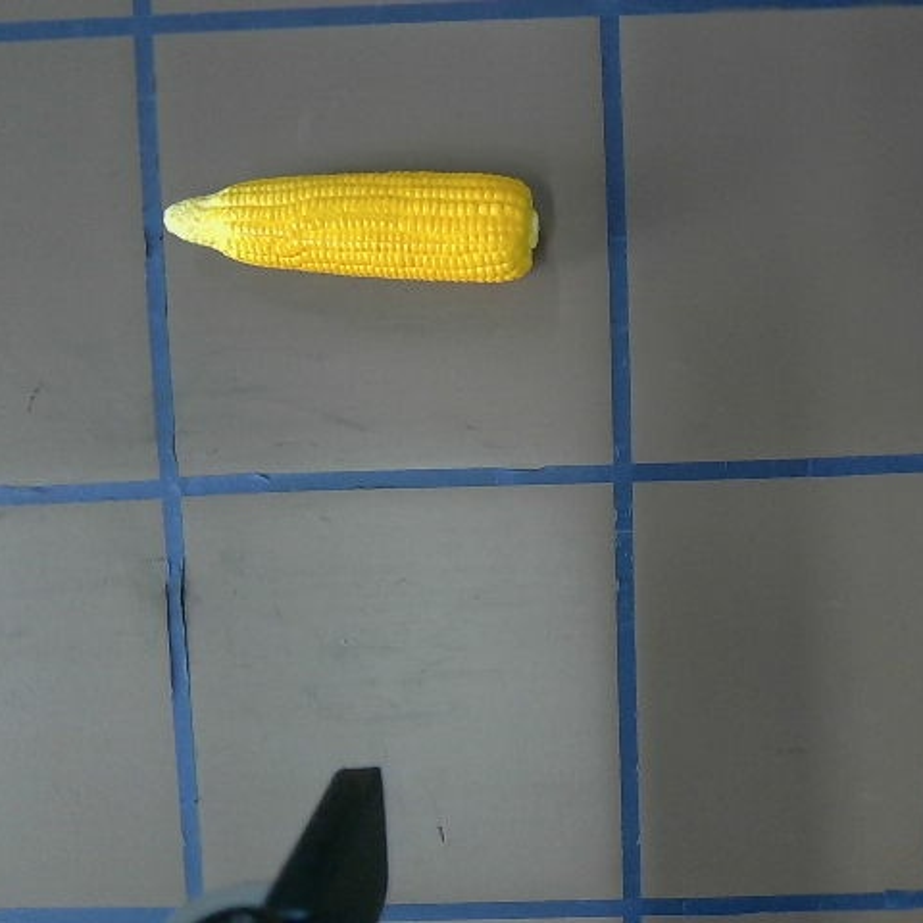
Input: How far into the scene is the corn, counting from the camera? (in inches)
Output: around 16.4 inches
Input: To grab the corn, do I steer left or right?
Output: left
Input: Vertically, in the tool's frame, how far is it from the tool tip's line to the corn? (in inches)
Output: 5.6 inches up
